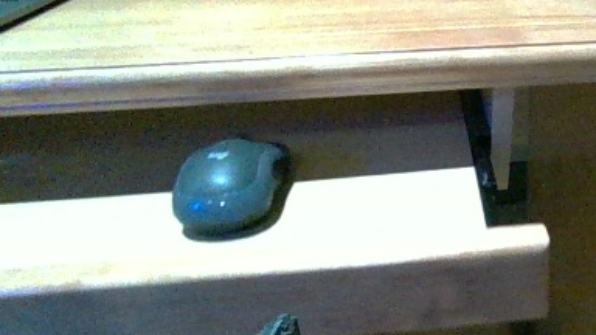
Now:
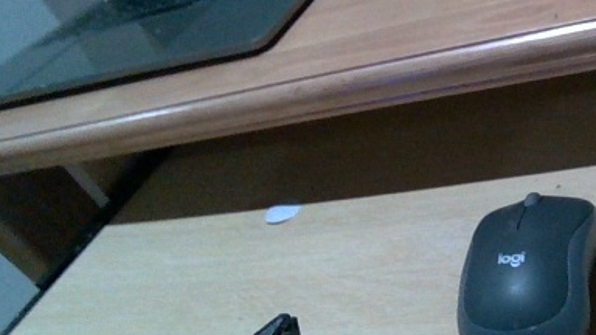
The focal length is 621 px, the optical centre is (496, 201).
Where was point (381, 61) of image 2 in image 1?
[87, 67]
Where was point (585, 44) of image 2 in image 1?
[270, 73]
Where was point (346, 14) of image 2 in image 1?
[62, 34]
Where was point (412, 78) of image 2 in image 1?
[115, 83]
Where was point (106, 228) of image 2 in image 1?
out of view
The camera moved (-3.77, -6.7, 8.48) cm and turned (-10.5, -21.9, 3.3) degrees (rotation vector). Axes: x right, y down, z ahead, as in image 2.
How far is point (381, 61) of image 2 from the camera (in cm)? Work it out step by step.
Match in image 1: (87, 67)
Lens distortion: small
Corrected for the turn = (87, 67) rotated by (10.5, 21.9, -3.3) degrees = (350, -13)
Shift in y = -13 − 61 = -74 px
Pixels from centre = -13 − 201 = -214 px
Depth = (focal length × move down − pixels from centre × move ahead) / shift = (621 × (-6.7) − (-214) × 8.48) / (-74) = (-4160.7 − (-1814.72)) / (-74) = -2345.98 / (-74) = 31.7 cm
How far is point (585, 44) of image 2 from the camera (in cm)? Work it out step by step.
Match in image 1: (270, 73)
Lens distortion: small
Corrected for the turn = (270, 73) rotated by (10.5, 21.9, -3.3) degrees = (502, -34)
Shift in x = 502 − 585 = -83 px
Pixels from centre = 502 − 496 = 6 px
Depth = (focal length × move right − pixels from centre × move ahead) / shift = (621 × (-3.77) − 6 × 8.48) / (-83) = (-2341.17 − 50.88) / (-83) = -2392.05 / (-83) = 28.8 cm
